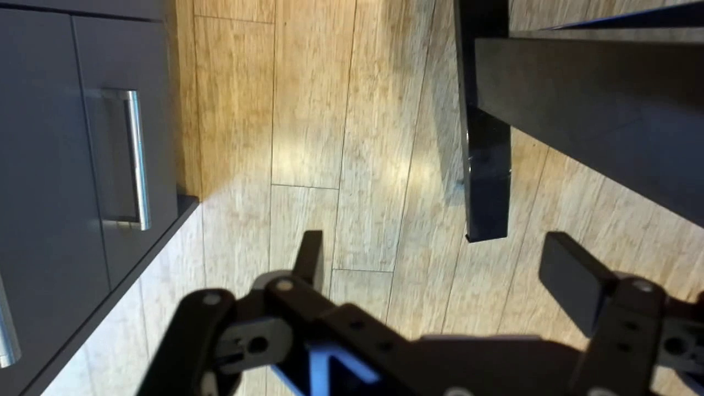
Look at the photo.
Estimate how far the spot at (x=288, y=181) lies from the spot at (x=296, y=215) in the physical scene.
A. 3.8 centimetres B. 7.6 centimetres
B.
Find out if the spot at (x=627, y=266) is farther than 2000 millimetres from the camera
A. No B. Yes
A.
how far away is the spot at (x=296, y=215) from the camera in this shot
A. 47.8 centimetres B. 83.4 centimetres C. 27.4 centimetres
B.
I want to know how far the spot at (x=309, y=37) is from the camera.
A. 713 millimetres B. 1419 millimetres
A.
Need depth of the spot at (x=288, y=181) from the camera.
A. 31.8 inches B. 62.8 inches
A.
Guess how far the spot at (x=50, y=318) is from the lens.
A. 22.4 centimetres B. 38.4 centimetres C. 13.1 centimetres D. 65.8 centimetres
B.
